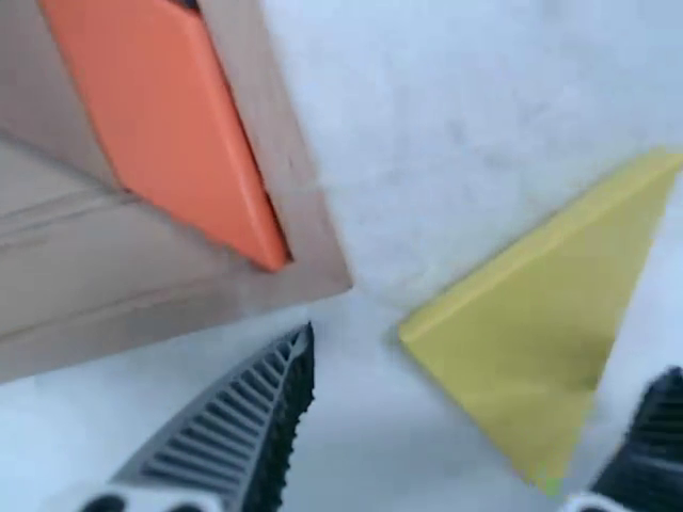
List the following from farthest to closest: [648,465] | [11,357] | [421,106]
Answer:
1. [11,357]
2. [421,106]
3. [648,465]

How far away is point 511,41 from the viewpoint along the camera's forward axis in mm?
92

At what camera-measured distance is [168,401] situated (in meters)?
0.128

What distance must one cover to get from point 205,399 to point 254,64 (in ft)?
0.211

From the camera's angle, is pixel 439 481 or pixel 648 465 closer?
pixel 648 465

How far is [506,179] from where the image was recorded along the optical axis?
10.2 cm

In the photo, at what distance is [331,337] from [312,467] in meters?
0.043

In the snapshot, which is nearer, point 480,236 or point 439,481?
point 480,236

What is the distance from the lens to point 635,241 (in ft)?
0.347

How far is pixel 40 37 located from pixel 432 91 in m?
0.076

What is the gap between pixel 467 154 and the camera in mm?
100

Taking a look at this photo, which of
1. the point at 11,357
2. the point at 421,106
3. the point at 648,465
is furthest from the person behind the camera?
the point at 11,357

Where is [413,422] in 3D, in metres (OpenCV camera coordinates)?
(0.019, 0.044, 0.129)

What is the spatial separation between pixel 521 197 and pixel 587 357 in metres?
0.045

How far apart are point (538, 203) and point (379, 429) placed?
0.233 ft

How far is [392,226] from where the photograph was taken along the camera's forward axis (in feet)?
0.350

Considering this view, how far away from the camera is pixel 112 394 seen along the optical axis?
127 mm

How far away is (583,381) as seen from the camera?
12.1cm

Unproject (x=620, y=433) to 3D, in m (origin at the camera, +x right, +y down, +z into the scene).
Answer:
(0.074, 0.047, 0.128)

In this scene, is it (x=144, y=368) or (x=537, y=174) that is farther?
(x=144, y=368)

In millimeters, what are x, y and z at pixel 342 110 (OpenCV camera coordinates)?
(0, -30, 98)

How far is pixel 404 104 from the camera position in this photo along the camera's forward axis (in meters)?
0.097
